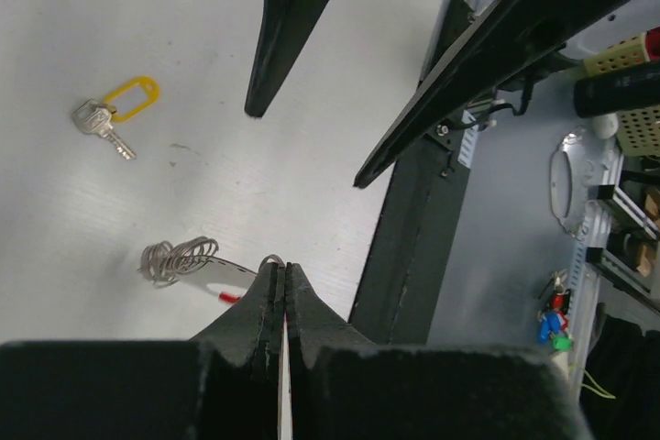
3D dist the yellow tag at pixel column 145, row 82 to the silver key at pixel column 91, row 116	52 millimetres
the yellow tag at pixel column 145, row 82 estimated length	38 millimetres
the yellow tag at pixel column 145, row 82 observed depth	321 millimetres
lens-to-silver key at pixel column 91, row 116 distance	299 millimetres
